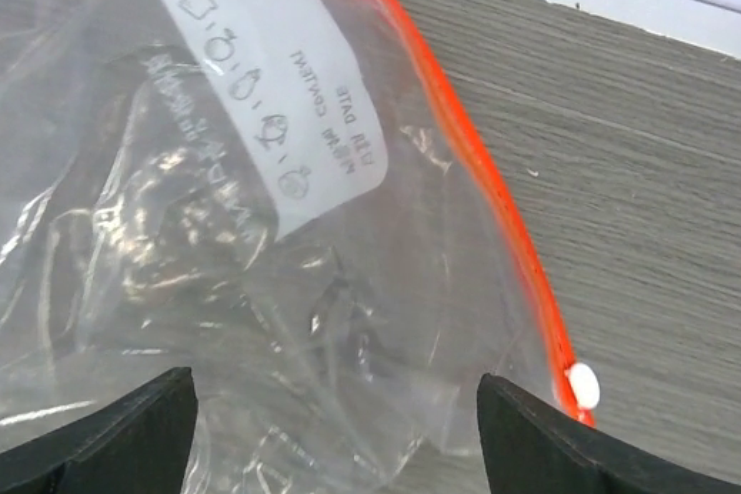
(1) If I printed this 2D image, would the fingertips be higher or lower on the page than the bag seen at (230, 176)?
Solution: Lower
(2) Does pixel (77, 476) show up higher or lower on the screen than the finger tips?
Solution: Lower
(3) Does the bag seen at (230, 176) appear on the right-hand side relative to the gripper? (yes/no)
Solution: No
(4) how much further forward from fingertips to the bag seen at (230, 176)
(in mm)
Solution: 103
